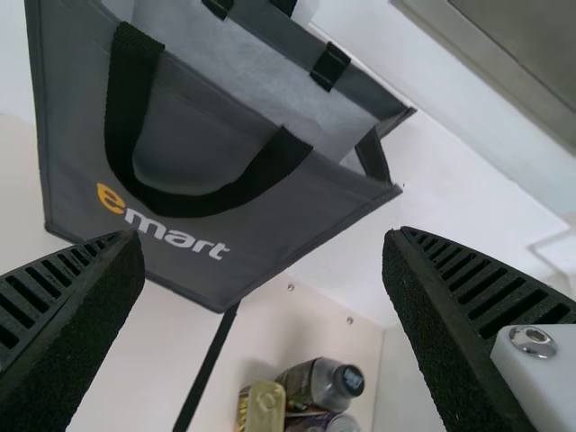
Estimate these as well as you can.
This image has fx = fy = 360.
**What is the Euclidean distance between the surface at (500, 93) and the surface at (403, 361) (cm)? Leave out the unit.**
46.7

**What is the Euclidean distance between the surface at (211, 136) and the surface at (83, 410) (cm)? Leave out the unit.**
39.3

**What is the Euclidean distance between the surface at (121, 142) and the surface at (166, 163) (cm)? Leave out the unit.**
4.0

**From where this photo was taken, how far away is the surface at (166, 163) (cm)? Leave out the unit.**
29.4

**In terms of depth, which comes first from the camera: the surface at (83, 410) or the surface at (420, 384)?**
surface at (83, 410)

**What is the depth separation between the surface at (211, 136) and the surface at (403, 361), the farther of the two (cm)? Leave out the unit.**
37.7

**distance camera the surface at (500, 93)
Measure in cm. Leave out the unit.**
48.0

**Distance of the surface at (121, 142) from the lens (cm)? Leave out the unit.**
26.4

